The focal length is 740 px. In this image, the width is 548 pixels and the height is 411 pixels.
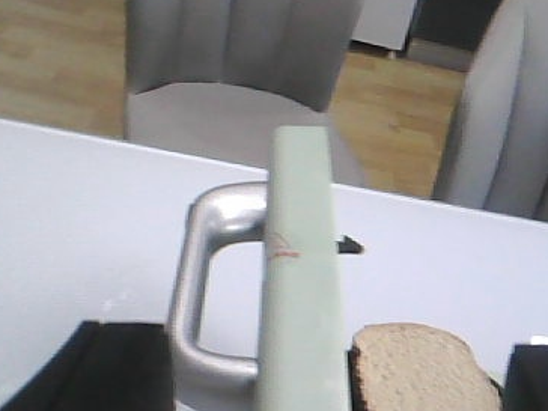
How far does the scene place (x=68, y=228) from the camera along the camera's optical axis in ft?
2.244

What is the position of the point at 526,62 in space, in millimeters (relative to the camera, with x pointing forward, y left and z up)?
(1245, -434, 247)

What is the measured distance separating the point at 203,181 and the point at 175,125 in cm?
72.8

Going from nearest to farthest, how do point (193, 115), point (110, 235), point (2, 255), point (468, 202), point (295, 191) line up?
point (295, 191) < point (2, 255) < point (110, 235) < point (468, 202) < point (193, 115)

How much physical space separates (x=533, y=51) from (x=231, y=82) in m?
0.714

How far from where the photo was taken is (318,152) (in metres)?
0.395

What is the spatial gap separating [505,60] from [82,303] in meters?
0.874

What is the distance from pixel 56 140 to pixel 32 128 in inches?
1.30

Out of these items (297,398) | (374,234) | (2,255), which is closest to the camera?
(297,398)

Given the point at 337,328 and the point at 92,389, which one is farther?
the point at 337,328

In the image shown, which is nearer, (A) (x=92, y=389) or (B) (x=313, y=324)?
(A) (x=92, y=389)

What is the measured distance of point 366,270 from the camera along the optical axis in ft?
2.348

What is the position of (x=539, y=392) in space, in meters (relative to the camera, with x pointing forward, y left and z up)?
(0.094, -0.035, -0.024)

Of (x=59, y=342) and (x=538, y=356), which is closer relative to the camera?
(x=538, y=356)

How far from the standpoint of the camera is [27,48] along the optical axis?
106.33 inches

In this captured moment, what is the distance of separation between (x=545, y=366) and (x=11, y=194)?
66.9cm

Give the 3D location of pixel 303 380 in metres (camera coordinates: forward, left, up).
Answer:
(0.257, -0.010, -0.061)

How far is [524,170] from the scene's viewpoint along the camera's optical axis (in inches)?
52.27

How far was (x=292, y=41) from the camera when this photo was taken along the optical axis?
163.0 centimetres

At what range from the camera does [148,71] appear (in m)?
1.557

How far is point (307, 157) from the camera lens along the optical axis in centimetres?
39.1

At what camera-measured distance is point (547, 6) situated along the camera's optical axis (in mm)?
1242

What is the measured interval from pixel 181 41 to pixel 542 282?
1057 mm
